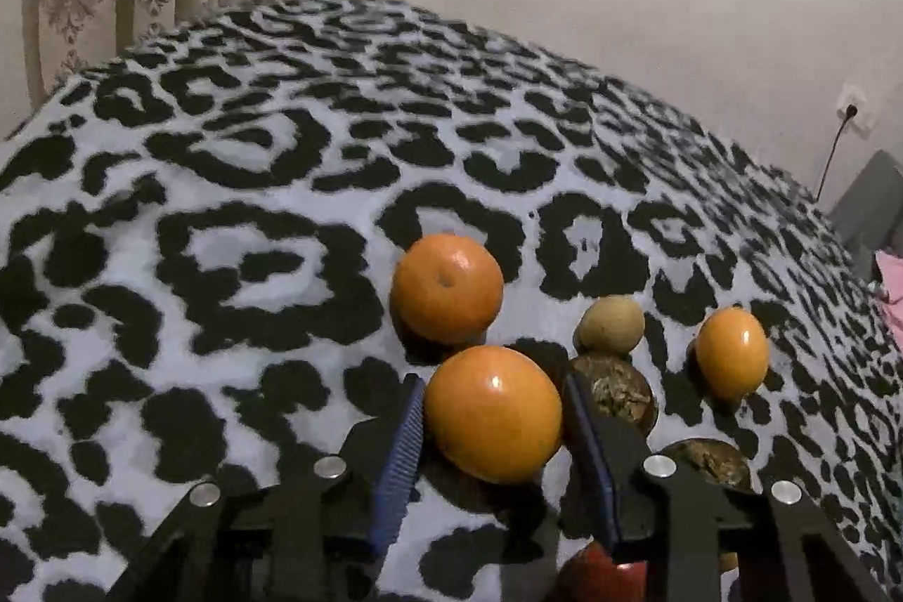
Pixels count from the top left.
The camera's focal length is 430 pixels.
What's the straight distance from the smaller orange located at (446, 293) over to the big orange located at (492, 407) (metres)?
about 0.047 m
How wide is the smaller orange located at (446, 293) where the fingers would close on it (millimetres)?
about 38 mm
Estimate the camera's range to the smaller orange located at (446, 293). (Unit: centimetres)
about 14.1 cm
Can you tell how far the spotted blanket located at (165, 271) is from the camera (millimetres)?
about 130 mm
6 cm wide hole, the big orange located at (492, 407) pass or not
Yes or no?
yes
